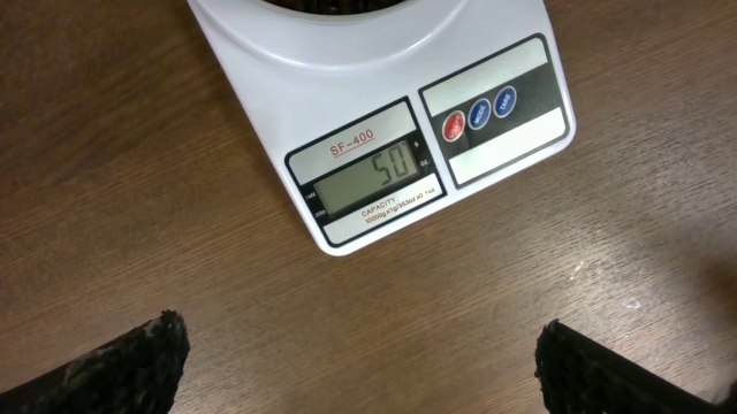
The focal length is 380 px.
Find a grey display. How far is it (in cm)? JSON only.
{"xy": [385, 168], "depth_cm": 19.0}
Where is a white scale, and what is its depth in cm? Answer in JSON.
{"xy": [405, 99], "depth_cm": 18.1}
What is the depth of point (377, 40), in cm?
16.8
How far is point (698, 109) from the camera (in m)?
0.218
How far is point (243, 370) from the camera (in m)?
0.221
